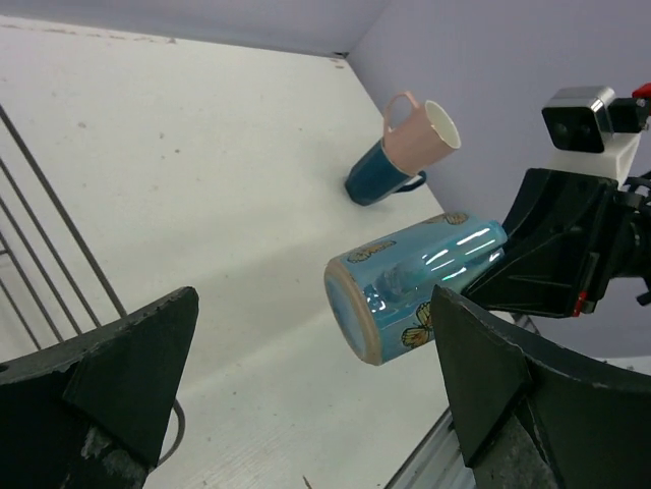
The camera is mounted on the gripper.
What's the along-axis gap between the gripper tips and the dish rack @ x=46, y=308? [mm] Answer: 114 millimetres
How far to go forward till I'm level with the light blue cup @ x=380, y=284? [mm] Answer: 71 millimetres
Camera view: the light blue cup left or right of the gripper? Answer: right
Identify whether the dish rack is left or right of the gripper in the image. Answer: left
